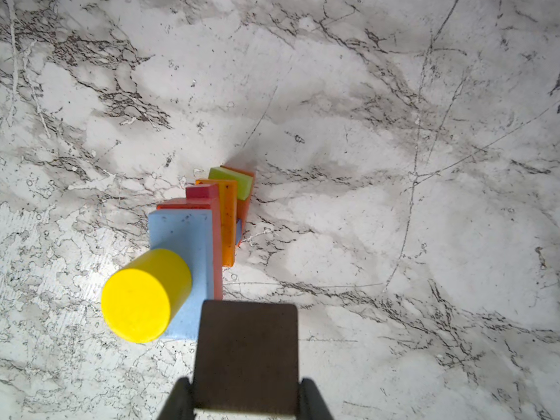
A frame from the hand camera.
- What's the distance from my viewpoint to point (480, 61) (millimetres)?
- Maybe 268 millimetres.
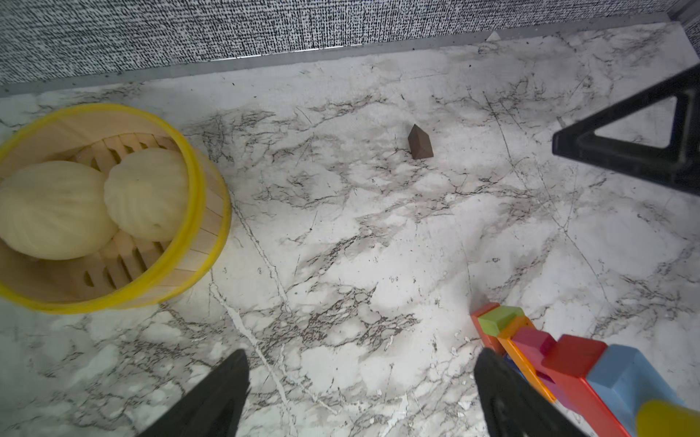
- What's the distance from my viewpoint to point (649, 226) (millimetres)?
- Maybe 312 millimetres.
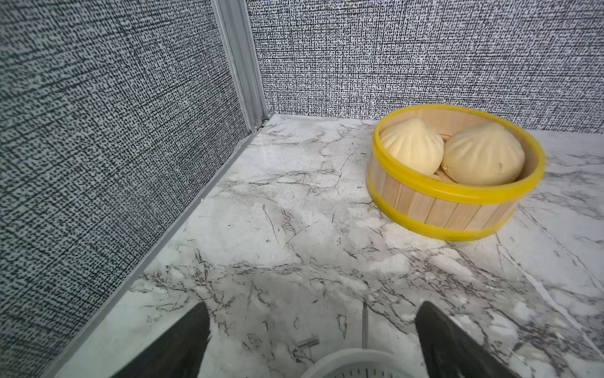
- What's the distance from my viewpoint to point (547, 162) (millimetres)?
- Maybe 289 millimetres.
